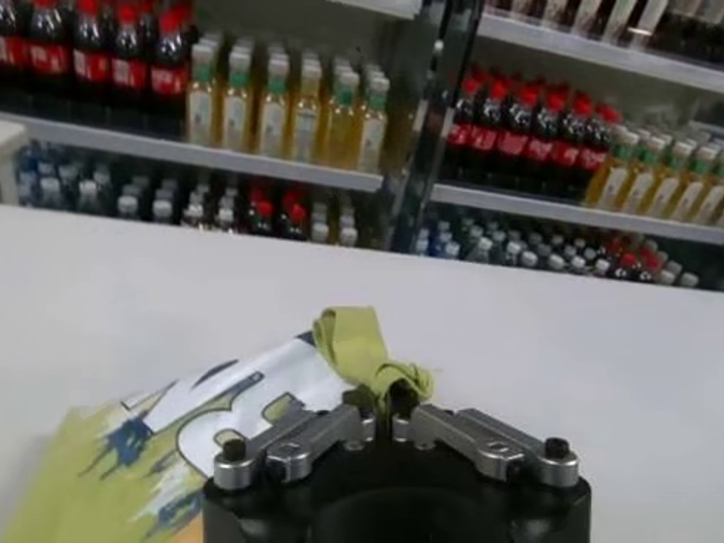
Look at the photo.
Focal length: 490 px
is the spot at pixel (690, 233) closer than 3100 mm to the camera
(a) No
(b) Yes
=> b
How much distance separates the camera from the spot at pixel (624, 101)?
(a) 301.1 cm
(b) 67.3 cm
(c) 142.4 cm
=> c
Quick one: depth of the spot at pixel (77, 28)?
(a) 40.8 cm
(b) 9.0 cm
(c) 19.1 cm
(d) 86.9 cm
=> d
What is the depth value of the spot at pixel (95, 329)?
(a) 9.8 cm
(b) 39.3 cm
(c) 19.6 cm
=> b
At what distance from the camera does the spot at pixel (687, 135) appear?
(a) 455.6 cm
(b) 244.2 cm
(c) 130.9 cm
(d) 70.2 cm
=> c
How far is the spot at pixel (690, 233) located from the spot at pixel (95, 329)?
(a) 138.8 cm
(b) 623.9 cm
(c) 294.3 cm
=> a
